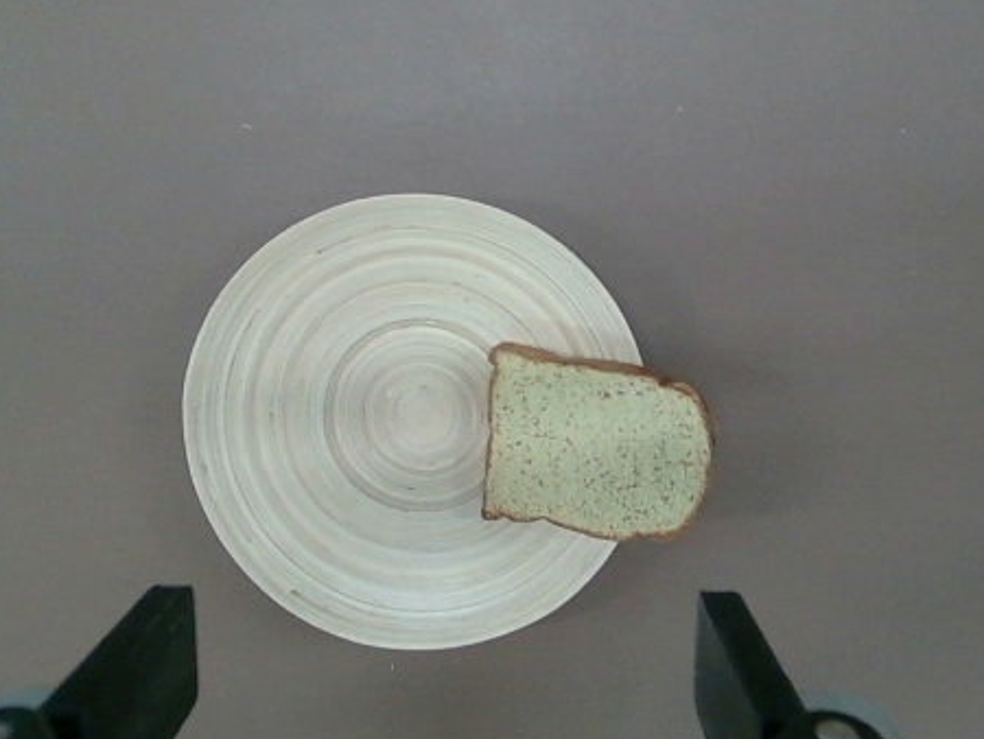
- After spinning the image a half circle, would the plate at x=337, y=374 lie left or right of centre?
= right
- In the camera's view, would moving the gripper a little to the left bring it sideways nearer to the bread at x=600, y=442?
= no
